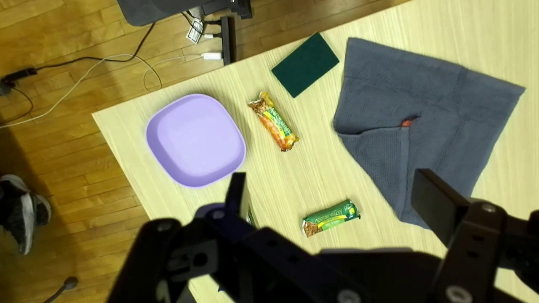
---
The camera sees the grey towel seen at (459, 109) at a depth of 60 cm.
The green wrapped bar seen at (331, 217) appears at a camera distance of 68 cm.
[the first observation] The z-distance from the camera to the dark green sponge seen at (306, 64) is 57 cm.
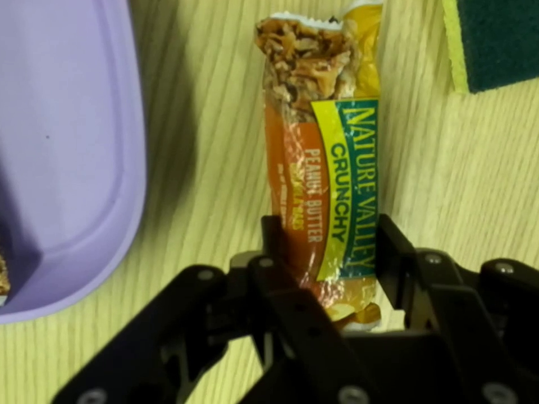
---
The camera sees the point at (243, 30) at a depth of 16 cm.
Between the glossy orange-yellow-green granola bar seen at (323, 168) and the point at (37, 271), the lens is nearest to the glossy orange-yellow-green granola bar seen at (323, 168).
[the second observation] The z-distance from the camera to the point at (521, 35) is 15 cm.
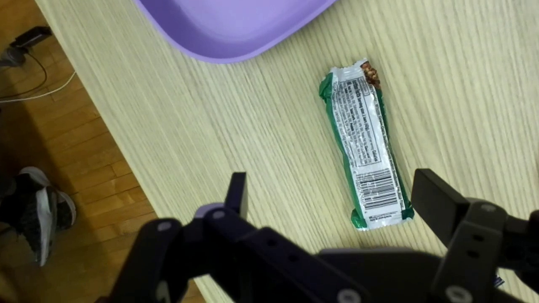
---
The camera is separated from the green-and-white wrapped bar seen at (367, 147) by 23 cm.
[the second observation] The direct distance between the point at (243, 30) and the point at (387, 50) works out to 6 cm.
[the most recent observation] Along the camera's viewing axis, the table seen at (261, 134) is 27 cm out.
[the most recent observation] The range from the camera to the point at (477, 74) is 22 cm.
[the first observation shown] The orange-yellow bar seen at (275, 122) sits 60 cm from the camera.
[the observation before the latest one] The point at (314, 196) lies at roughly 15 cm from the camera.
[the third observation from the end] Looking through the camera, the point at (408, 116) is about 61 cm away.
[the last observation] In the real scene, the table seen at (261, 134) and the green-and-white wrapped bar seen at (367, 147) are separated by 9 cm, point to point.
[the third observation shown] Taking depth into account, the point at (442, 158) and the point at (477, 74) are 7 cm apart.
